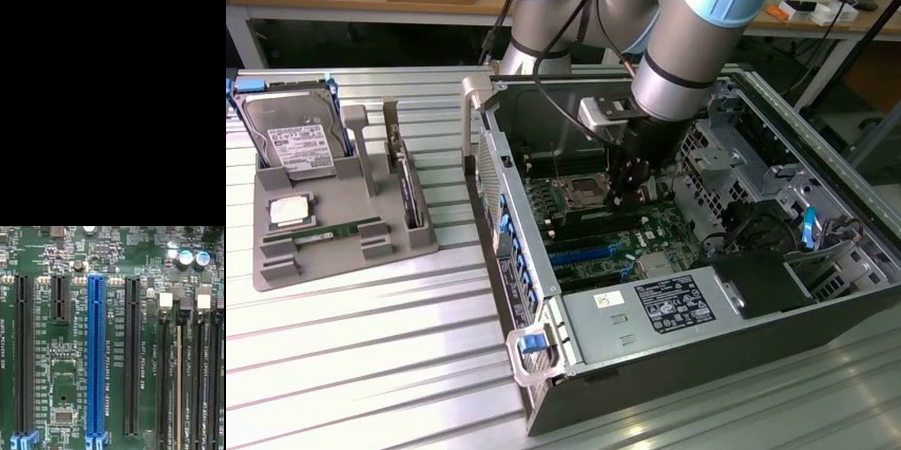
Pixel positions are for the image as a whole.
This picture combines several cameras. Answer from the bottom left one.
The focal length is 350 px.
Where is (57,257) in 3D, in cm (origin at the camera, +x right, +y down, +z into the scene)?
(-3.0, -4.6, 21.0)

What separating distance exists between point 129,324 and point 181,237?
6.1 cm

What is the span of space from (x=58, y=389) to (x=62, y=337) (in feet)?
0.10

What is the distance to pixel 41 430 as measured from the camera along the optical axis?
0.21 metres

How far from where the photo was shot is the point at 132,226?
208mm

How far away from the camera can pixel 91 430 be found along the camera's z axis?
19.9 centimetres

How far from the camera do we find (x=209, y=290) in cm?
19.8

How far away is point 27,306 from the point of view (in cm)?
20.5

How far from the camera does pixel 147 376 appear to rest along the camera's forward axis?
0.21 metres

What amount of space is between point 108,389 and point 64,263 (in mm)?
78

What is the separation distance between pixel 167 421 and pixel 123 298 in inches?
3.01

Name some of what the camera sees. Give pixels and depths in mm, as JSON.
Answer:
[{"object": "green motherboard", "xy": [68, 364], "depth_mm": 209}, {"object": "ram", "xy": [179, 399], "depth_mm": 201}]

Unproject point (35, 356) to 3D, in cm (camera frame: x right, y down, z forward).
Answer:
(-4.4, 1.1, 21.1)

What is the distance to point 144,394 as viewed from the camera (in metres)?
0.21

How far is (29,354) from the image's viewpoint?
8.20 inches
